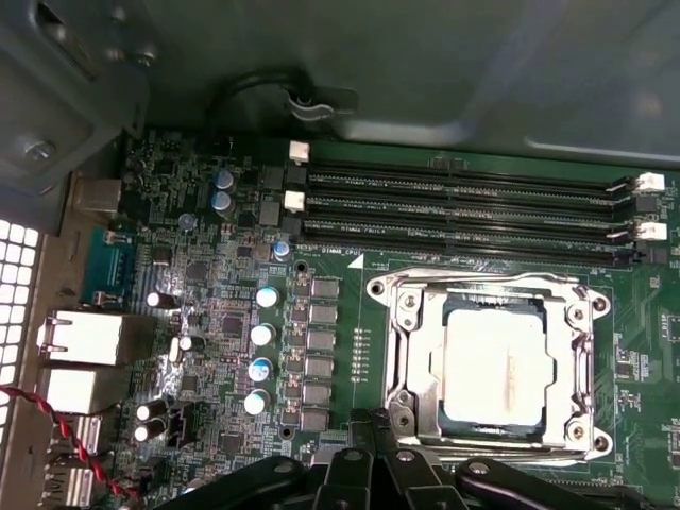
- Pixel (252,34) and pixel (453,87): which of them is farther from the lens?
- Pixel (453,87)
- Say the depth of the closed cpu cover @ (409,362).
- Approx. 16.6 cm
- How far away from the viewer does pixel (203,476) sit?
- Approx. 16.3 cm
